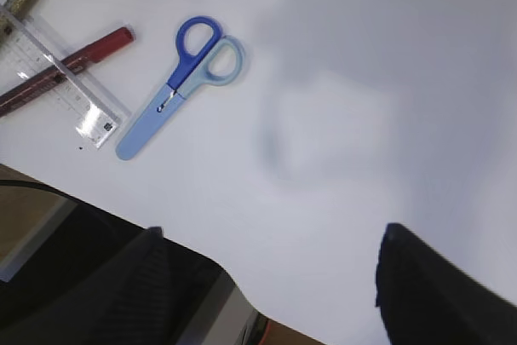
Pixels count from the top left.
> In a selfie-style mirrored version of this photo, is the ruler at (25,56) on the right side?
yes
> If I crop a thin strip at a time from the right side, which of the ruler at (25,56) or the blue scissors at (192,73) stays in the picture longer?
the ruler
